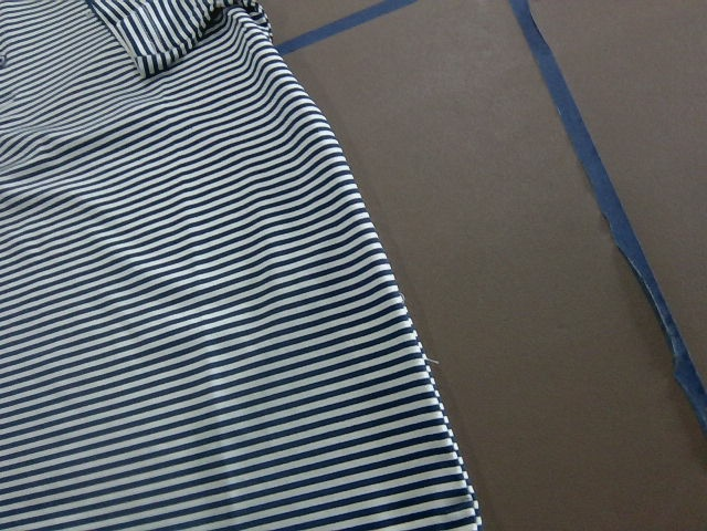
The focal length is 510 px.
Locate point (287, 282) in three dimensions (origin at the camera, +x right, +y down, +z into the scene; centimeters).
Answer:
(-3.7, 1.0, 28.2)

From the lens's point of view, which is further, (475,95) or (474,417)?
(475,95)

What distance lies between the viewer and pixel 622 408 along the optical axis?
228mm

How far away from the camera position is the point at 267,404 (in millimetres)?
266

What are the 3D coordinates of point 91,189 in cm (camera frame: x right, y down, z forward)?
(-17.5, -4.9, 33.9)

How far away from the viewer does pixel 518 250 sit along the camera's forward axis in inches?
10.24

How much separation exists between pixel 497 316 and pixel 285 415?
118mm

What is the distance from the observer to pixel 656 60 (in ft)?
0.885

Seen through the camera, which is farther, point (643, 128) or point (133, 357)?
point (133, 357)

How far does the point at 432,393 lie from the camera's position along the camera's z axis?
24.2 cm

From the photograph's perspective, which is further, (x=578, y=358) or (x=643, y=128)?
(x=643, y=128)

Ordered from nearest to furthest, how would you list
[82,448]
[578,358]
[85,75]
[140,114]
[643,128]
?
[578,358], [643,128], [82,448], [140,114], [85,75]

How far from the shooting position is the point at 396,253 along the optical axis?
0.277 metres

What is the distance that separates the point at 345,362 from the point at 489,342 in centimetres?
7.3

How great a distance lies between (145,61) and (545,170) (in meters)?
0.275

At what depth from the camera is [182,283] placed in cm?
30.2

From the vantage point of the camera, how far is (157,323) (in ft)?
0.972

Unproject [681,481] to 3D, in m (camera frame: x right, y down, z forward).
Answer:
(0.138, 0.092, 0.214)

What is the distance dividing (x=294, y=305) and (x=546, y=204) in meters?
0.143

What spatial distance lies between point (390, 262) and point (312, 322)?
5.3 centimetres

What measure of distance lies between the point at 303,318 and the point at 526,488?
135mm

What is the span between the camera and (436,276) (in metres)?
0.267

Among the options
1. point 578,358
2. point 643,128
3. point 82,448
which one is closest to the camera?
point 578,358
